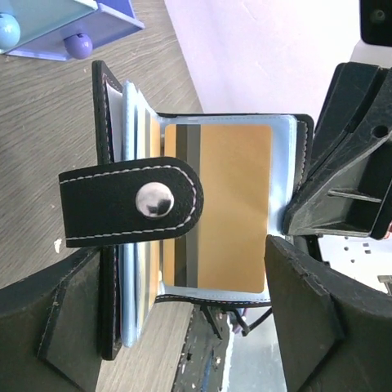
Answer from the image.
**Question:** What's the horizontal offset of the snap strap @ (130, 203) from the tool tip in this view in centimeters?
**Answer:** left 1.6 cm

